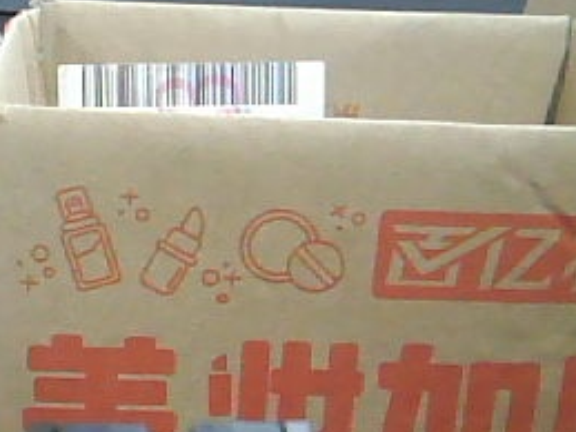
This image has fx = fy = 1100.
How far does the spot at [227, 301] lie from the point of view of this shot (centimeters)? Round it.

approximately 27 cm

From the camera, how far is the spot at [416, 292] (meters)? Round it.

approximately 0.28 m

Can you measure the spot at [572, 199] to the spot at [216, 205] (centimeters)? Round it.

approximately 9 cm

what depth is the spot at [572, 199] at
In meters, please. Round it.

approximately 0.27 m

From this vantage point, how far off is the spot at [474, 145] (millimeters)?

approximately 266 mm

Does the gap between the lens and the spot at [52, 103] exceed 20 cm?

yes

